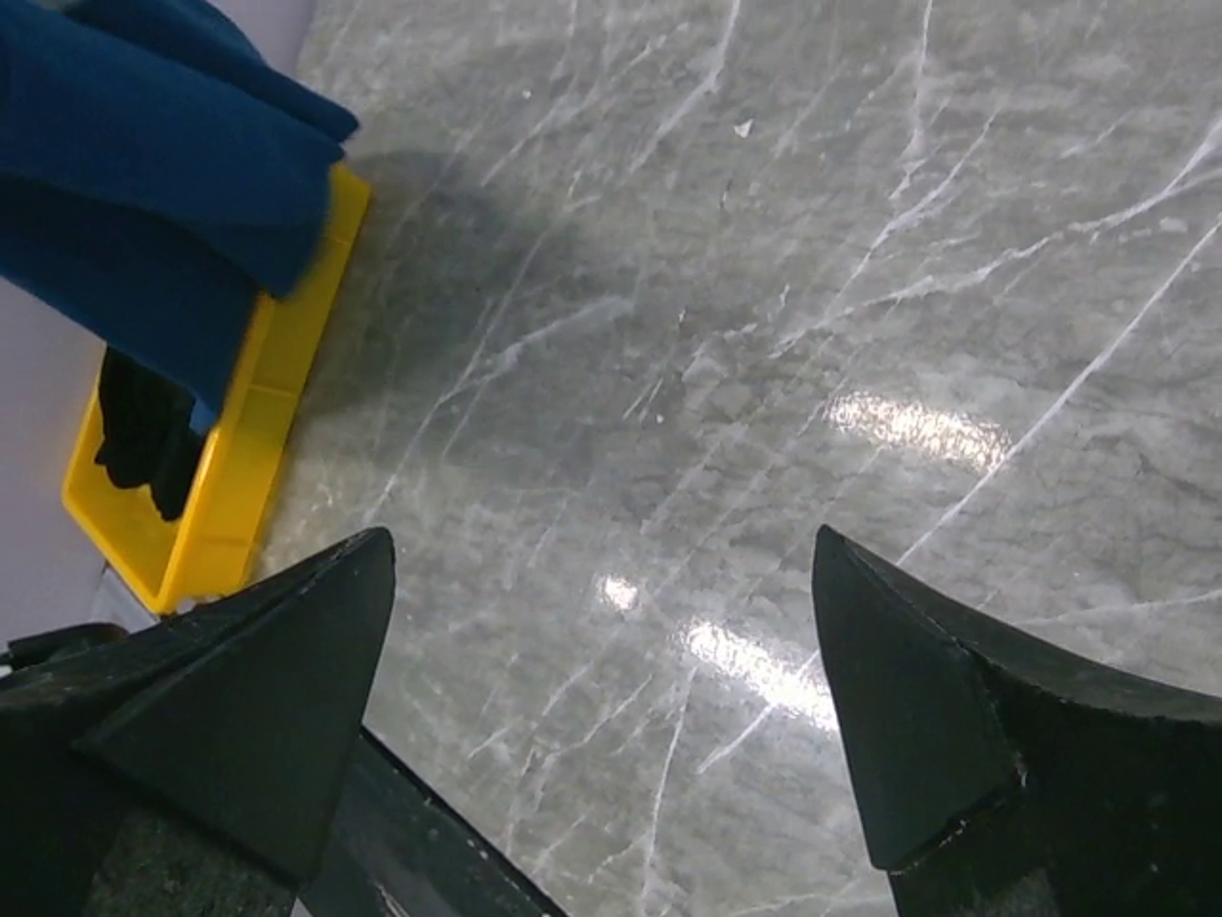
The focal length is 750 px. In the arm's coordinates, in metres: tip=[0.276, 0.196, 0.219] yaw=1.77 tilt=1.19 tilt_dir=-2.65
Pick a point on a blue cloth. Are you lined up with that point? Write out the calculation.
Blue cloth: pixel (167, 161)
Spot straight below the gripper: (905, 587)
Error right in the picture ≈ -0.282 m
Error up in the picture ≈ 0.206 m
Picture right, in the arm's axes = (cos(yaw), sin(yaw)) = (cos(1.77), sin(1.77)) = (-0.198, 0.980)
Picture up, in the arm's axes = (-sin(yaw), cos(yaw)) = (-0.980, -0.198)
Move = error right * picture right + error up * picture up = -0.282 * (-0.198, 0.980) + 0.206 * (-0.980, -0.198) = (-0.146, -0.317) m
Target = tip + move = (0.276, 0.196) + (-0.146, -0.317) = (0.130, -0.121) m
Distance to move = sqrt((-0.146)^2 + (-0.317)^2) = 0.349 m
Lined up (within 0.02 m)? 0.349 >= 0.02, so no
